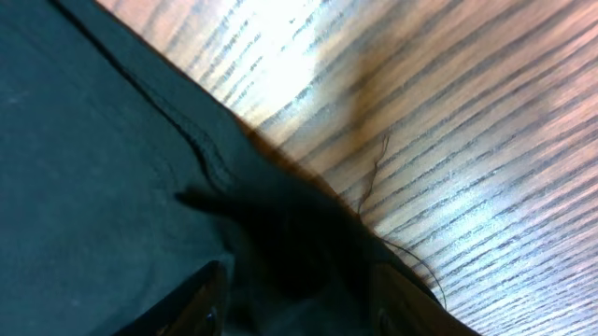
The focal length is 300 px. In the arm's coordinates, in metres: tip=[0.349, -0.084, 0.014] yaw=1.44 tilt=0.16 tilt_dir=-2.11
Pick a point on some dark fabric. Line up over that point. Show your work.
Dark fabric: pixel (119, 136)
Where the gripper would land: (304, 240)
Error right in the picture ≈ -0.069 m
Error up in the picture ≈ 0.036 m
Picture right, in the arm's axes = (cos(yaw), sin(yaw)) = (cos(1.44), sin(1.44)) = (0.130, 0.991)
Picture up, in the arm's axes = (-sin(yaw), cos(yaw)) = (-0.991, 0.130)
Move = error right · picture right + error up · picture up = -0.069 · (0.130, 0.991) + 0.036 · (-0.991, 0.130) = (-0.045, -0.064) m
Target = tip + move = (0.349, -0.084) + (-0.045, -0.064) = (0.304, -0.148) m
Length of the move = √((-0.045)² + (-0.064)²) = 0.078 m
Already lined up (within 0.02 m)? 0.078 ≥ 0.02, so no
